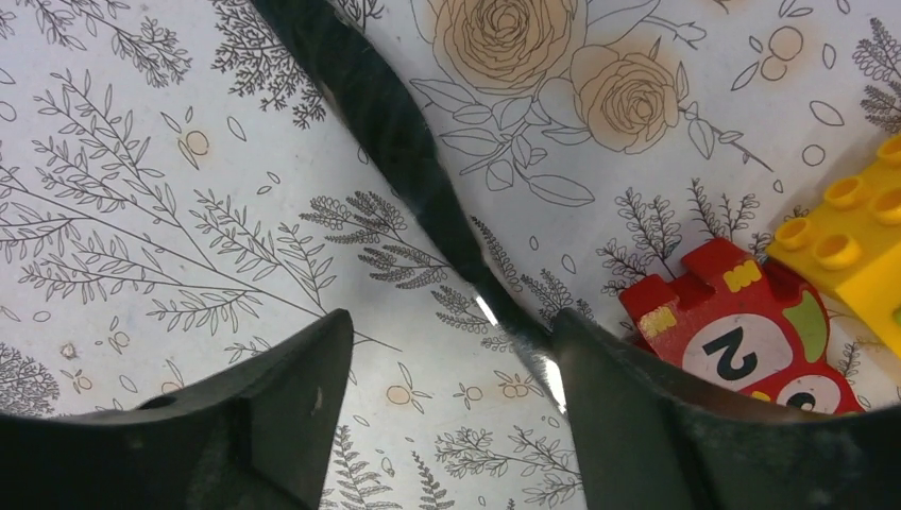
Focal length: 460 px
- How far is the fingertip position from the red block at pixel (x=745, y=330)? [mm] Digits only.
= 86
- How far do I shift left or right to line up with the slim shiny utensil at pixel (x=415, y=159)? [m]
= left 0.011
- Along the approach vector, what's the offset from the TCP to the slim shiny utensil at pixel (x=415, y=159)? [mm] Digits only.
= 29
